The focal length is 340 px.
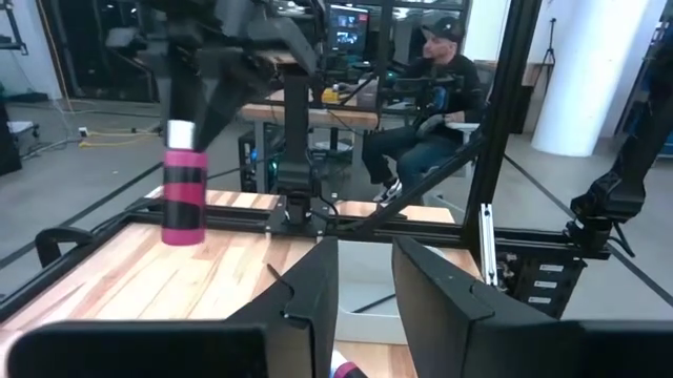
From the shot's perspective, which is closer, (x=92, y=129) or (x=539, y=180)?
(x=539, y=180)

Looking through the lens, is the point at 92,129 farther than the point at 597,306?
Yes

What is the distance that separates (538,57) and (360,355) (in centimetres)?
496.4

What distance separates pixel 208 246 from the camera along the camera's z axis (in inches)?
26.45

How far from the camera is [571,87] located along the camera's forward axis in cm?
390.4

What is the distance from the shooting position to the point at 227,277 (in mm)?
588

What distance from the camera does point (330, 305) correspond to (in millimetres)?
79

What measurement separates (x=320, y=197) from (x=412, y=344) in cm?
65.3

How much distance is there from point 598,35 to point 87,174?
5342mm

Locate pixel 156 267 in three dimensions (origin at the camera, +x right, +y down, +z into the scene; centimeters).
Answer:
(-32.6, 13.4, 60.4)

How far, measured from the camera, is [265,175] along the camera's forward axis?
206.1 centimetres

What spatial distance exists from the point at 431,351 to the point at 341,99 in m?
2.091

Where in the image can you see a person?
(459, 79)

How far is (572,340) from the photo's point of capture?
0.037 meters

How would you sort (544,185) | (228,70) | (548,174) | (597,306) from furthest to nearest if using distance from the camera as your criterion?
(548,174), (544,185), (597,306), (228,70)

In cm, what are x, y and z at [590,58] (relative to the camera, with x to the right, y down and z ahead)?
(278.1, -148.1, 371.4)

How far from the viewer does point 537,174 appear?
3.627 meters

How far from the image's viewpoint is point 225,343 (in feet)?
0.114
